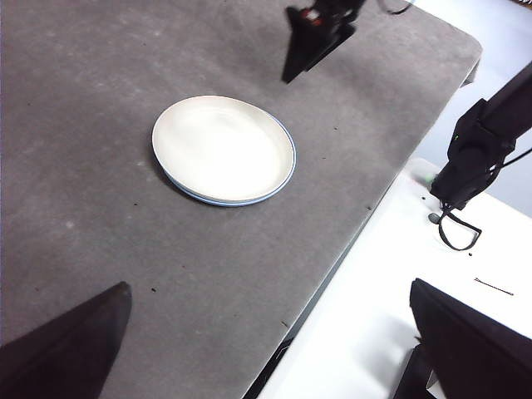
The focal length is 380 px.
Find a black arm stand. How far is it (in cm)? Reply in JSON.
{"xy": [478, 150], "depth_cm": 50.0}
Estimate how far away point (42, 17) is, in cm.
67.4
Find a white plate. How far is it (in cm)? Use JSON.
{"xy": [222, 149], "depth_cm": 56.8}
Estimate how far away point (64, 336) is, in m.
0.09
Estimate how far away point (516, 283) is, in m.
0.53
